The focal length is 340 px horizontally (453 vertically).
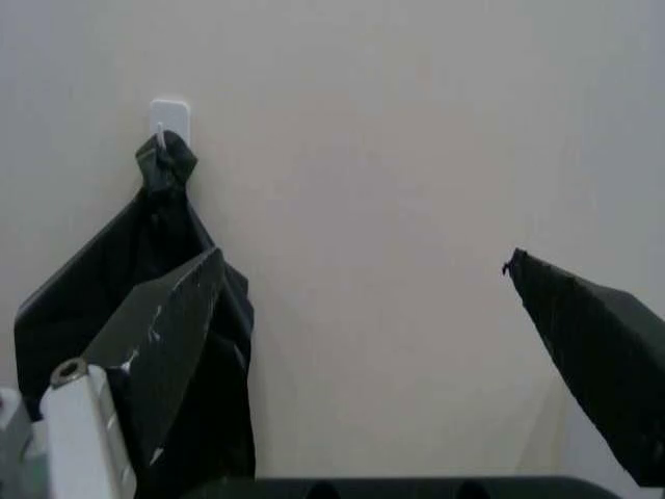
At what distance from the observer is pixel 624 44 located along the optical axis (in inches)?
19.16

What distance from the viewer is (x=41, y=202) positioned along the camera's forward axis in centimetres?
43.3

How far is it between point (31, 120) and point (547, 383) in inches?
30.41

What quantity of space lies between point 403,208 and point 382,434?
251mm

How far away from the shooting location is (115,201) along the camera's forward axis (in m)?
0.441

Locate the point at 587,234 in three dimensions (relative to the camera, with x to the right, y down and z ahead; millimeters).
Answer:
(394, -21, 503)

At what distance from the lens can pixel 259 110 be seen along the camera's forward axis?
45.0 centimetres

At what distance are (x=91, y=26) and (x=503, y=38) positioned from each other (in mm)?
547

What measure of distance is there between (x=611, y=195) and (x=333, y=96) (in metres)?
0.435

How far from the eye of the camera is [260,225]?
0.462m

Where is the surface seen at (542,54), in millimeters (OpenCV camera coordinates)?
(308, -212, 476)

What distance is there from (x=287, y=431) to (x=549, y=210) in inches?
18.00

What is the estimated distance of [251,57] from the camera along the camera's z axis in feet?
1.453

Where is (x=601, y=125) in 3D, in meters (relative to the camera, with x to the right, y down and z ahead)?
(0.405, -0.141, 0.492)

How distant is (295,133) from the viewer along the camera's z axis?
0.456 meters

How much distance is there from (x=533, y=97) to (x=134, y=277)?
0.581 m

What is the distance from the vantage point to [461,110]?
1.552 ft

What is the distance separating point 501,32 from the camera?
1.537 ft
